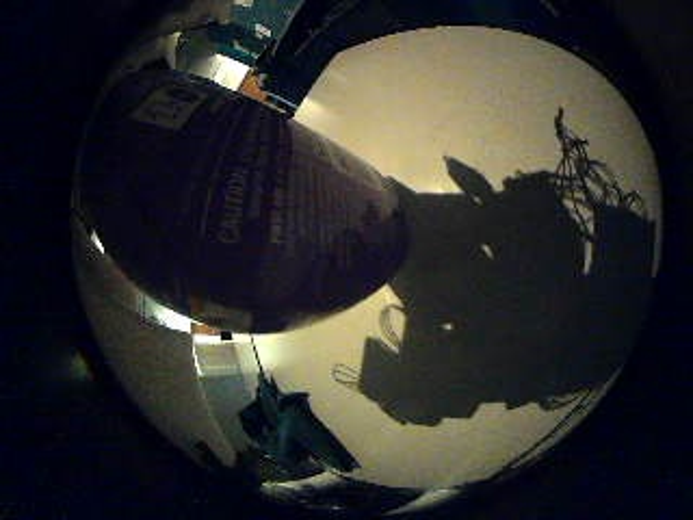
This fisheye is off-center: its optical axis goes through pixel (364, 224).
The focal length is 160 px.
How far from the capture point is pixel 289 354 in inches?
7.73

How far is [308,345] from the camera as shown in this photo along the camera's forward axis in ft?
0.54

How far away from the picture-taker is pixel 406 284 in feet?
0.35

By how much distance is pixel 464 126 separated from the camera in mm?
98

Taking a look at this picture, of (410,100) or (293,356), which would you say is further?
(293,356)

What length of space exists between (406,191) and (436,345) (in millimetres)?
111

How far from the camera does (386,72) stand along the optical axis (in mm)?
170

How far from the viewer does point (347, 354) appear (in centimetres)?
12.5

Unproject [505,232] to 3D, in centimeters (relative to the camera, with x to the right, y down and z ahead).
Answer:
(7.7, 0.8, 7.3)

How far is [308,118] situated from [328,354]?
41.7 cm

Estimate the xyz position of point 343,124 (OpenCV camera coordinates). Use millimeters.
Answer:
(-35, -130, 204)

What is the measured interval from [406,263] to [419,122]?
0.12 metres

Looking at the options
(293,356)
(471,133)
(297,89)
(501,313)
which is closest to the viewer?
(501,313)

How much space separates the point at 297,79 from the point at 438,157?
2451mm

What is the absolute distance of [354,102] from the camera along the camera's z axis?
7.89 inches

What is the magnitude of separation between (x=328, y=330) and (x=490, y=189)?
191 mm

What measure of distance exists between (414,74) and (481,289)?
210mm

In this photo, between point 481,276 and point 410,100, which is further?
point 410,100

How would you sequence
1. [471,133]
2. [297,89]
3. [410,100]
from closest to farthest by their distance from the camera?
[471,133], [410,100], [297,89]

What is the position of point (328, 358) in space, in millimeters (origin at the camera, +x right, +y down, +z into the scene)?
(-45, 155, 140)

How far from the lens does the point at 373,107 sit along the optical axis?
16.9cm

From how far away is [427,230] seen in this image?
10.5 cm
